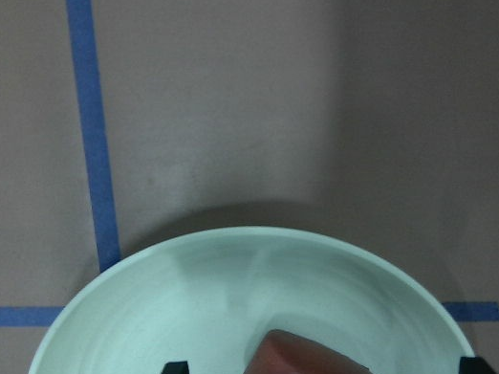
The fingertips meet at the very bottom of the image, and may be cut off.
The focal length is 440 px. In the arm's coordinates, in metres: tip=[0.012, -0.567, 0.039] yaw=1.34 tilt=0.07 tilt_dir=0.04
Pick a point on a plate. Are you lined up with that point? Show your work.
Plate: at (198, 297)
Where the gripper would land: (312, 323)
Offset right in the image ≈ -0.051 m
Offset up in the image ≈ 0.015 m
Image right, in the arm's axes = (cos(yaw), sin(yaw)) = (cos(1.34), sin(1.34)) = (0.229, 0.973)
Image up, in the arm's axes = (-sin(yaw), cos(yaw)) = (-0.973, 0.229)
Move = offset right × image right + offset up × image up = -0.051 × (0.229, 0.973) + 0.015 × (-0.973, 0.229) = (-0.026, -0.046) m
Target = tip + move = (0.012, -0.567) + (-0.026, -0.046) = (-0.014, -0.613) m
Distance to move = √((-0.026)² + (-0.046)²) = 0.053 m
Lined up (within 0.02 m)? 0.053 ≥ 0.02, so no
